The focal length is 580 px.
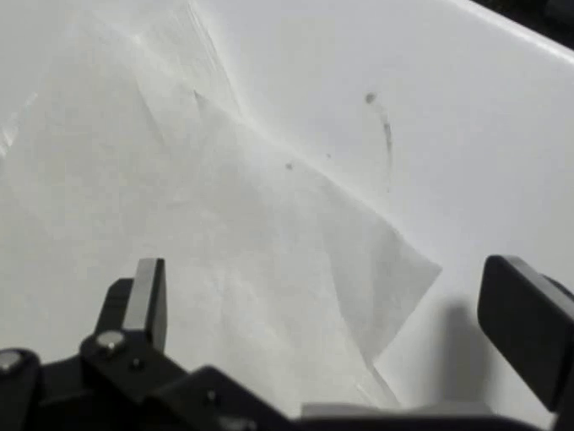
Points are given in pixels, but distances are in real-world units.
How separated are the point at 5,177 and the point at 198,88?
96 millimetres

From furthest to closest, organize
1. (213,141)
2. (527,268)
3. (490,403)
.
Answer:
(213,141) → (490,403) → (527,268)

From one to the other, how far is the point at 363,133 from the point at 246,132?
0.039m

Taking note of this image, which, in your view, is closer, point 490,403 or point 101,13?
point 490,403

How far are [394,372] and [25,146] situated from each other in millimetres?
166

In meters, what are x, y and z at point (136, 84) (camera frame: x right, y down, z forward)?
(-0.057, -0.050, 0.212)

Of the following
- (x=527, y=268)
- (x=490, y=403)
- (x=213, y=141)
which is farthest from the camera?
(x=213, y=141)

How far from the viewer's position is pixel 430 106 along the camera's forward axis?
18.3 centimetres

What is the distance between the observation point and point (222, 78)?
0.202 meters

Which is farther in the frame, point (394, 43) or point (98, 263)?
point (98, 263)

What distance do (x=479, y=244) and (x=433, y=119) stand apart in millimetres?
40

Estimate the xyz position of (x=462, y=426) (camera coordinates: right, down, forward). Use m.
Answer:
(0.025, 0.031, 0.089)

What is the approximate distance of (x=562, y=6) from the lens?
3.011ft

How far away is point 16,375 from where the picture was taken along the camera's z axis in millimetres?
99

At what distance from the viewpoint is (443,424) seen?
0.090 metres

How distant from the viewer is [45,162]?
22.4 cm

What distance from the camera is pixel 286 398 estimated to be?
7.68 inches

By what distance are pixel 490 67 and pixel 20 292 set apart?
19.2cm

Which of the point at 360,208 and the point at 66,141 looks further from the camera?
the point at 66,141

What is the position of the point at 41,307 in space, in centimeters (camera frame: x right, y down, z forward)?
(-10.0, 3.8, 22.5)

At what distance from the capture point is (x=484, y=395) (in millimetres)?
180

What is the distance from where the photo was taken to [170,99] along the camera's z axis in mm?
208

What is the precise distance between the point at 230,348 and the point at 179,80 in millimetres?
98
